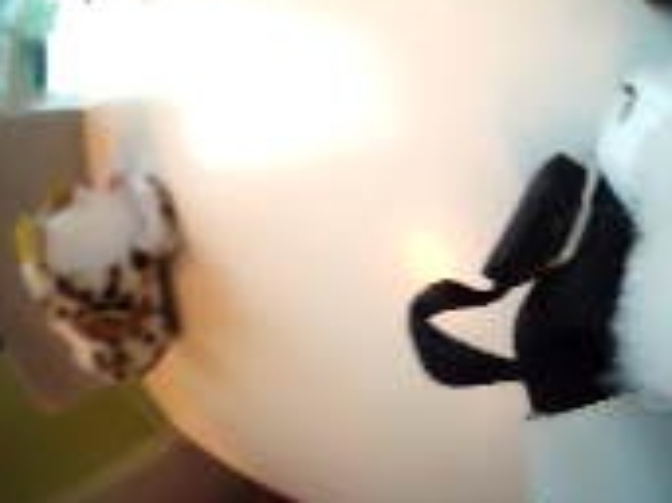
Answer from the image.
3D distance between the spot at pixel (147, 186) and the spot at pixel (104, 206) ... 0.026 m.
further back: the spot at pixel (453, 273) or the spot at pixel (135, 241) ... The spot at pixel (135, 241).
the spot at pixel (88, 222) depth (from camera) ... 0.124 m.
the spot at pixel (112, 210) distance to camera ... 0.133 m.
